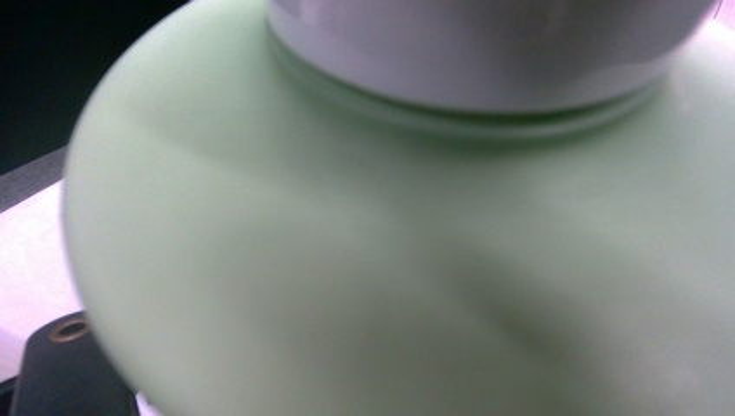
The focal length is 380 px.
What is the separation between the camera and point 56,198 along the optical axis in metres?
0.364

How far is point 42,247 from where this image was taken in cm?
33.0

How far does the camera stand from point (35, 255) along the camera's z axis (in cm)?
32.5

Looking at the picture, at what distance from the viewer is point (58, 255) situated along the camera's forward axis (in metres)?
0.326
